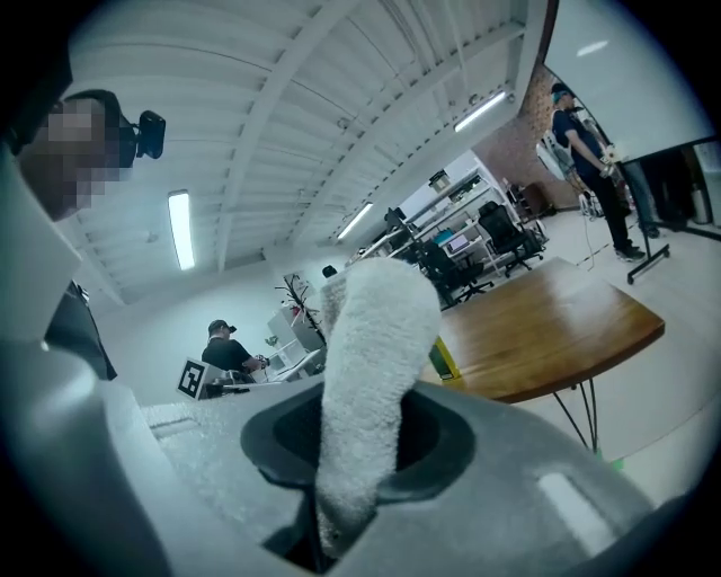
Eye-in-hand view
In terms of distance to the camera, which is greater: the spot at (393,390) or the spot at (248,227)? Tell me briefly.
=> The spot at (248,227), it's more distant.
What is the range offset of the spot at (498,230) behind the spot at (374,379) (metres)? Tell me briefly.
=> 2.15 meters farther.
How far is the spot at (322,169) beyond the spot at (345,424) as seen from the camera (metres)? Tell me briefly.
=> 2.09 meters, approximately.
